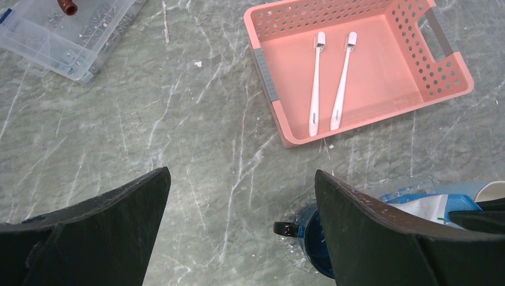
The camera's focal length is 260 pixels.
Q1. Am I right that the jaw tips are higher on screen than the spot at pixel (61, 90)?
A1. No.

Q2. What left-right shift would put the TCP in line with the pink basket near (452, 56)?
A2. Looks like 305 millimetres right.

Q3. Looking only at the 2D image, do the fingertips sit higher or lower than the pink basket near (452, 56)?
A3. In the 2D image, the fingertips appear lower than the pink basket near (452, 56).

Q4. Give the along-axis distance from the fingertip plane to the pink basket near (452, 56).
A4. 265 millimetres ahead.

